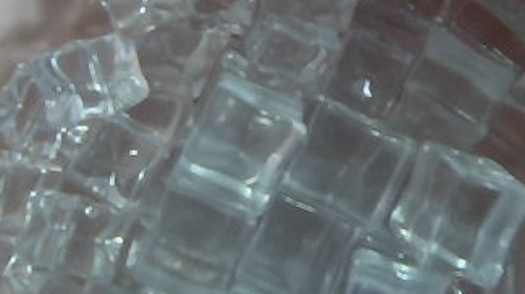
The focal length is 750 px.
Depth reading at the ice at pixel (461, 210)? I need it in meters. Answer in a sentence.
The estimated depth of the ice at pixel (461, 210) from the camera is 0.176 metres.
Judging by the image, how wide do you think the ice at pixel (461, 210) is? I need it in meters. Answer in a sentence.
A gripper closing on the ice at pixel (461, 210) needs an opening of about 0.028 metres.
